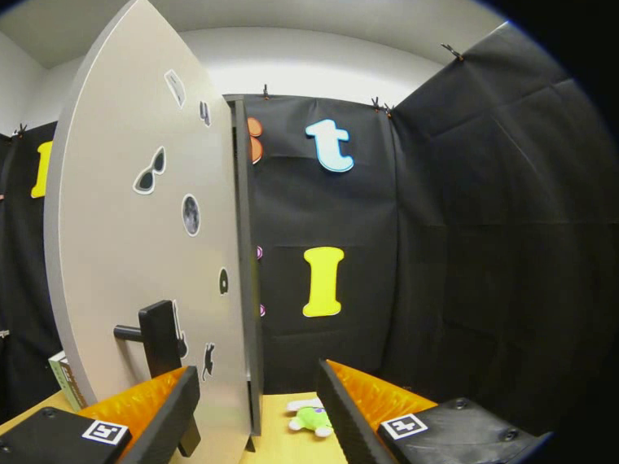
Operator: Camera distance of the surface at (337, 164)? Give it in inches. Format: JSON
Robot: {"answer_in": 44.0}
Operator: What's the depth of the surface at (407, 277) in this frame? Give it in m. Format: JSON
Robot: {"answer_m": 1.120}
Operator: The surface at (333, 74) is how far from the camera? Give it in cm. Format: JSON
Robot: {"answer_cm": 117.1}
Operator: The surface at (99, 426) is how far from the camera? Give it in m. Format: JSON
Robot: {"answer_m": 0.044}
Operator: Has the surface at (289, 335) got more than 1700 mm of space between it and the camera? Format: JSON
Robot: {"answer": false}
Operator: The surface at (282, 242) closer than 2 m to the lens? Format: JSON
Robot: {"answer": true}
